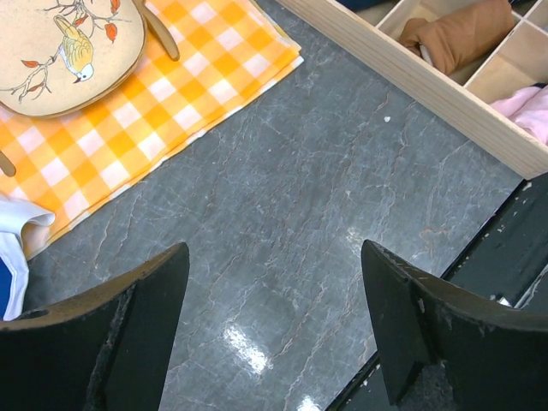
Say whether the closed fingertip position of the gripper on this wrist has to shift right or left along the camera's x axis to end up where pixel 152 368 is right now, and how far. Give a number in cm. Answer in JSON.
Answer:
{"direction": "left", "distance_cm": 3.8}

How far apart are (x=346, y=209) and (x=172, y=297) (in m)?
0.26

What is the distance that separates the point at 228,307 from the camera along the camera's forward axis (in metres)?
0.33

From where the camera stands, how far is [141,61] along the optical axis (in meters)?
0.40

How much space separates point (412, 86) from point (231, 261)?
0.27m

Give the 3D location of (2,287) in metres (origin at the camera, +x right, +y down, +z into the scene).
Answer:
(-0.263, 0.077, 0.317)

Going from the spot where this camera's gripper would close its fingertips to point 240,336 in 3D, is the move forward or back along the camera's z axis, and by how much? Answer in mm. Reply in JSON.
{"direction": "forward", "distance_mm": 175}

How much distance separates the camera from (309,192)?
14.04 inches

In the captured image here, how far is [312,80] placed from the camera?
388 mm

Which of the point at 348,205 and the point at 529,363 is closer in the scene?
the point at 529,363

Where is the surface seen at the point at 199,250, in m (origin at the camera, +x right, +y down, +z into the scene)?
(-0.082, 0.045, 0.345)

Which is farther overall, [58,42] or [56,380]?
[58,42]

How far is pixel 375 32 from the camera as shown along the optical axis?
1.128ft

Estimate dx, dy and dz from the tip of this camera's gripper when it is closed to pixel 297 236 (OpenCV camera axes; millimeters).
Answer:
(21, 12, 196)

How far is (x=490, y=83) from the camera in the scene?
376mm

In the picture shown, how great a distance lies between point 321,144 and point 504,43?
23.3 centimetres

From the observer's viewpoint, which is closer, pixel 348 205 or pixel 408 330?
pixel 408 330

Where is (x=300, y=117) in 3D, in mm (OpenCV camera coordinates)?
(24, -100, 378)

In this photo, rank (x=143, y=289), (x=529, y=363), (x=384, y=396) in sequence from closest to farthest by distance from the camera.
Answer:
1. (x=529, y=363)
2. (x=143, y=289)
3. (x=384, y=396)

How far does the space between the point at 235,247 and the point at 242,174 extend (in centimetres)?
7.9

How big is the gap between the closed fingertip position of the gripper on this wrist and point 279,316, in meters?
0.20

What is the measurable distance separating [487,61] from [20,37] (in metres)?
0.53

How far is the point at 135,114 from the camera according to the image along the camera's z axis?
37.7 cm

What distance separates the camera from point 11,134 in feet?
1.24

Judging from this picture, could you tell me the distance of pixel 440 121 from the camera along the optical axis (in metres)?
0.37

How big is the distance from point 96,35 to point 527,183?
0.52 meters

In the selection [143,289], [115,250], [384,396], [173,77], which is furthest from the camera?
[173,77]
